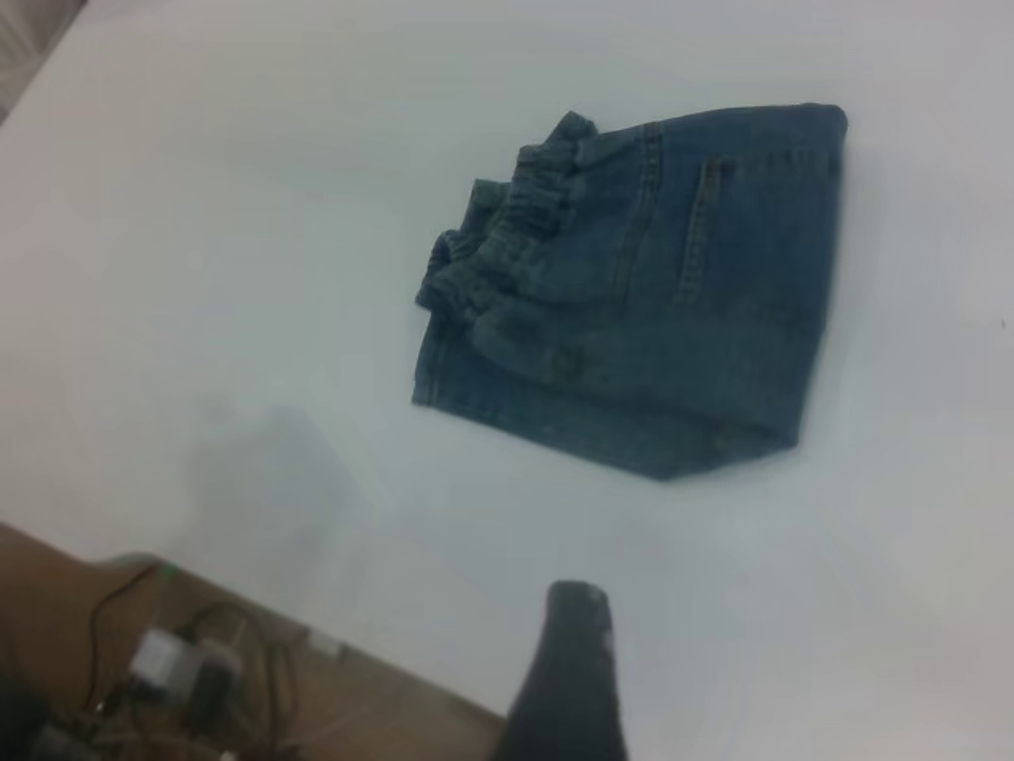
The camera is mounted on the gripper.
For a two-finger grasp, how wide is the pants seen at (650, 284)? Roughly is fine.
29 cm

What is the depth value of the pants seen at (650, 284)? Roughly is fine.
63 cm

